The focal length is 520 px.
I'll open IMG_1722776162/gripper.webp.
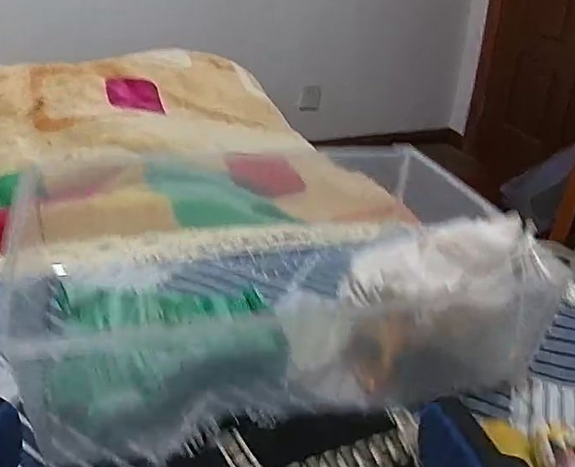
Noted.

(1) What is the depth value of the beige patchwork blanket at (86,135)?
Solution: roughly 615 millimeters
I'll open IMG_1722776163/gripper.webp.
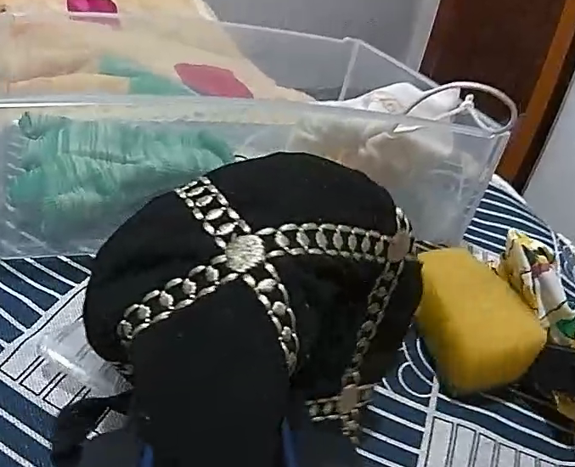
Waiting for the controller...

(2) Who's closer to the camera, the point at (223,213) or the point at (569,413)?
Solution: the point at (223,213)
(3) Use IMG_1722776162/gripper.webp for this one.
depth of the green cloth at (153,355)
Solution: roughly 171 millimeters
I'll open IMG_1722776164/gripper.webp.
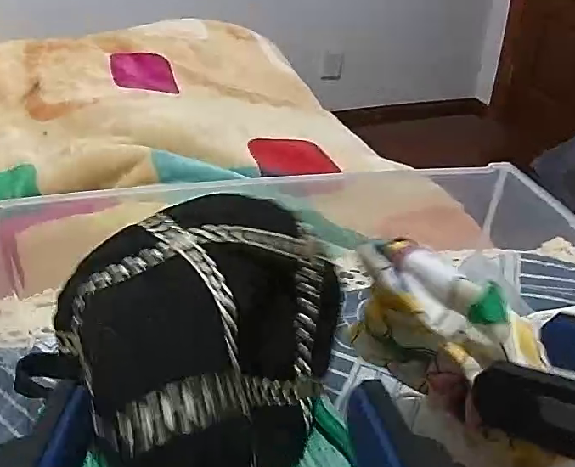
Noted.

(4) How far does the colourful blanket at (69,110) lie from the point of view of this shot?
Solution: roughly 542 millimeters
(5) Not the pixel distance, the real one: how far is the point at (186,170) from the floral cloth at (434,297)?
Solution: roughly 349 millimeters
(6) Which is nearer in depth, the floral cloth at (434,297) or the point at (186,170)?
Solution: the floral cloth at (434,297)
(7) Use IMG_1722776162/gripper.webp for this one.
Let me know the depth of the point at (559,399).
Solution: roughly 262 millimeters
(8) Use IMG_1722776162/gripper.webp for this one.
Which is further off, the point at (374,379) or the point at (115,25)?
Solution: the point at (115,25)
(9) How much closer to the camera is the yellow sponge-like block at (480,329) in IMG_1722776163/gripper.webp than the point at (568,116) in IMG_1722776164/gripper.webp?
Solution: 1663 millimeters
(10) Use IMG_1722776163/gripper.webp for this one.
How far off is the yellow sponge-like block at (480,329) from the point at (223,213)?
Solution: roughly 125 millimeters
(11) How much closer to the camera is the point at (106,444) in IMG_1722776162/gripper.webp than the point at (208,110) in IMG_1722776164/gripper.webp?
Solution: 404 millimeters
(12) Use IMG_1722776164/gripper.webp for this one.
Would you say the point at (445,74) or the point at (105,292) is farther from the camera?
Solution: the point at (445,74)
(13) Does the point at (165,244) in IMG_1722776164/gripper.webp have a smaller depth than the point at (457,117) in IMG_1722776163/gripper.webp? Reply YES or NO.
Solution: YES
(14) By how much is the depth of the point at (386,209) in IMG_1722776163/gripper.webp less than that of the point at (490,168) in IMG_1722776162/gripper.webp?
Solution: 2112 millimeters
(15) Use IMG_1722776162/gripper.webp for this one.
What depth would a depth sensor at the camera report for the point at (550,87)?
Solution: roughly 1889 millimeters
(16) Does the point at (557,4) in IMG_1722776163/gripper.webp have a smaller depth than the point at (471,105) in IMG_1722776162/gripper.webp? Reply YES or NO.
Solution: YES
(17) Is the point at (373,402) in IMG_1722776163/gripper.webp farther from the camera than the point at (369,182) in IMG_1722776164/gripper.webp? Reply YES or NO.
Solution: NO
